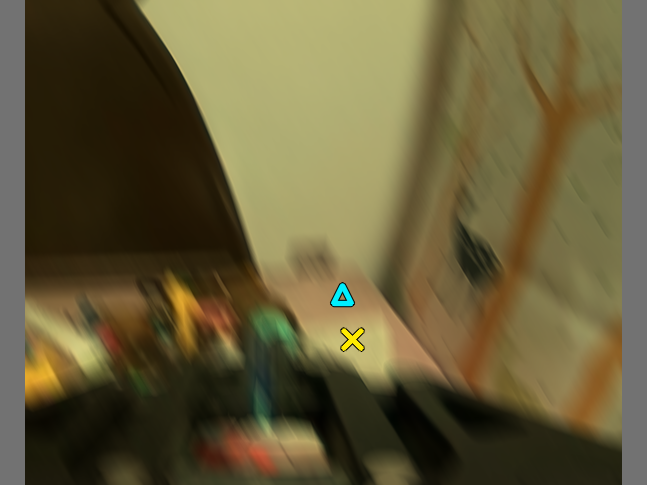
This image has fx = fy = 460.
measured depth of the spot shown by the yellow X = 42 centimeters
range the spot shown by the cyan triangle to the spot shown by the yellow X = 15 centimeters
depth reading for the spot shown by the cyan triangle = 56 centimeters
